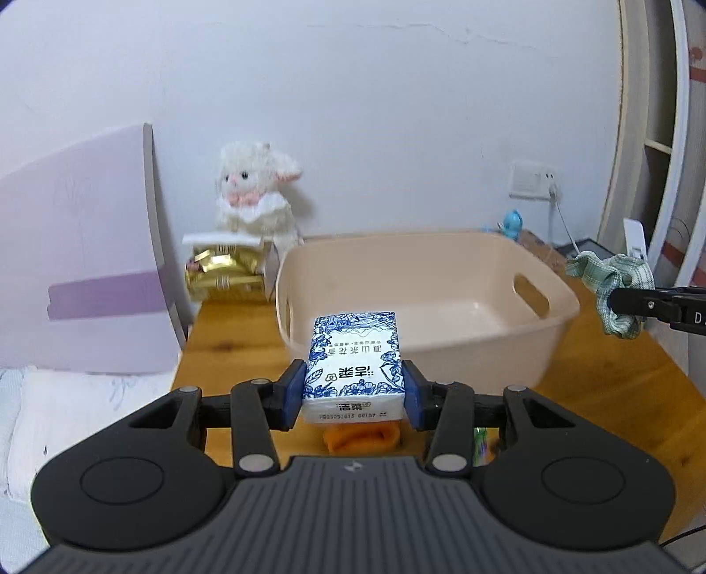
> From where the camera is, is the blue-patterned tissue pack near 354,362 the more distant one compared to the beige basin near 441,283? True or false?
false
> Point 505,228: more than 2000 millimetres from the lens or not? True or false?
false
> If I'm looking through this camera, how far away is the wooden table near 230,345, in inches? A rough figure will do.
Its depth is about 16 inches.
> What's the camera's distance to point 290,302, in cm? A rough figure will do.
I'd say 36 centimetres.
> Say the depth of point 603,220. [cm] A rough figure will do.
It's roughly 78 centimetres from the lens.
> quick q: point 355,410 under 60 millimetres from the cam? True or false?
false
